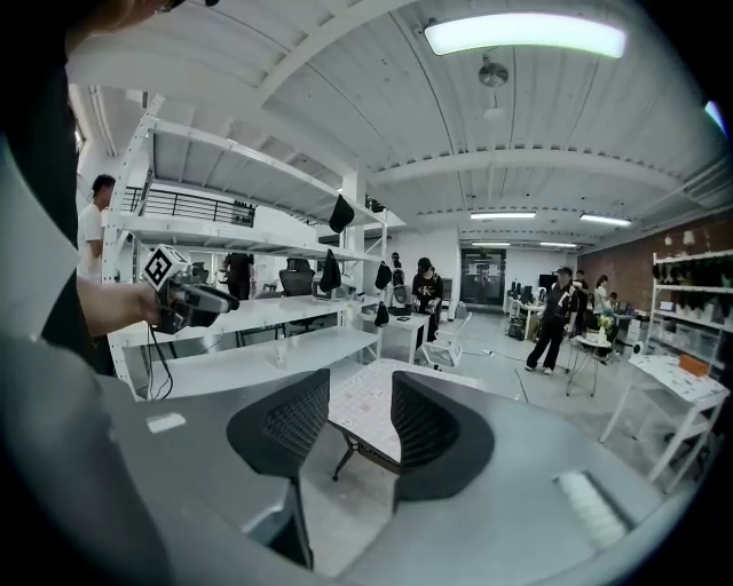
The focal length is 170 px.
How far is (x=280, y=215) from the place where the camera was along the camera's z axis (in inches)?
240.25

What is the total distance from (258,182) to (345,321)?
1.984 m

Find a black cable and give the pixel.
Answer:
[170,379]

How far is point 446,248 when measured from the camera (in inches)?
222.77

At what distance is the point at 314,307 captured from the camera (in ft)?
4.065

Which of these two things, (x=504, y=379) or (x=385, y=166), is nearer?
(x=504, y=379)

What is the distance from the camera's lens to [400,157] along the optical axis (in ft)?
7.946

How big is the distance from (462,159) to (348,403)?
3215 mm

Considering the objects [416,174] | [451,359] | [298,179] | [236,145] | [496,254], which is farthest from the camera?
[496,254]

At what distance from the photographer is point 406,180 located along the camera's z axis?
3.041m

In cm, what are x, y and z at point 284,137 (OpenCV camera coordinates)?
(-101.9, -198.0, 177.2)

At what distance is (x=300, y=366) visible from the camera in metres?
1.111

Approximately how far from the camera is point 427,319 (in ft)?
7.895

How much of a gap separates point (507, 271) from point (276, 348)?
7.582 metres

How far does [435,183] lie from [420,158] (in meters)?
0.838

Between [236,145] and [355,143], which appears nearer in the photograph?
[236,145]

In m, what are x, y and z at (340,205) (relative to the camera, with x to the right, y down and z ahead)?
(-0.167, -0.645, 1.289)

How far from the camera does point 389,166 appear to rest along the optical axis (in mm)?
2714
